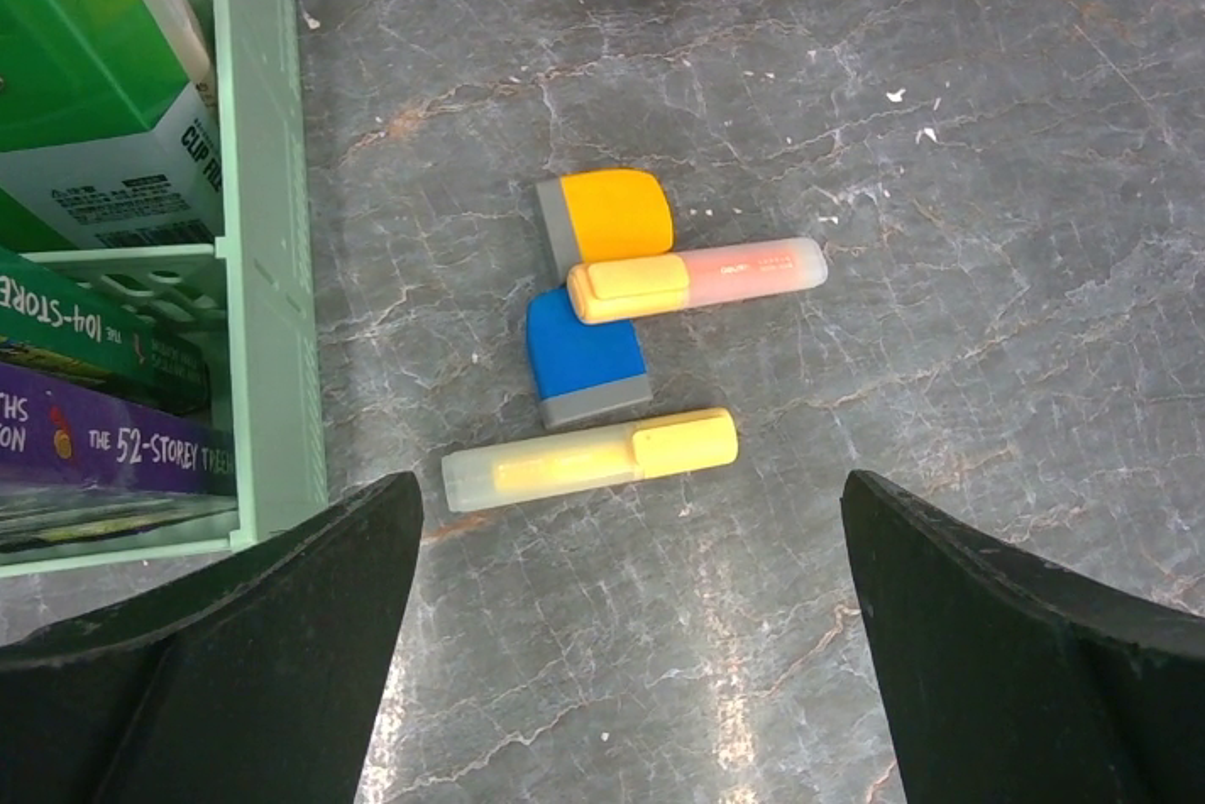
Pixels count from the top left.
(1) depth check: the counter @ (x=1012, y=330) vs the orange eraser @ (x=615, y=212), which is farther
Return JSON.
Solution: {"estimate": "counter"}
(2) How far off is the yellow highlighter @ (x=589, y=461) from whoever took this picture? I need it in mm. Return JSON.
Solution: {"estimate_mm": 286}
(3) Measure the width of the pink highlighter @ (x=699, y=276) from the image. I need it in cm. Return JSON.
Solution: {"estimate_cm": 2.2}
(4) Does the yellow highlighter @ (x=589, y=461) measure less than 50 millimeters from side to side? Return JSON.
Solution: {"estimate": true}
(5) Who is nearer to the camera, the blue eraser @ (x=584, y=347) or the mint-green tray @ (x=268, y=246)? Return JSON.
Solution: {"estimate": "mint-green tray"}
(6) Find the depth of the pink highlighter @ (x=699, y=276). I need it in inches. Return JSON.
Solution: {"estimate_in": 11.5}
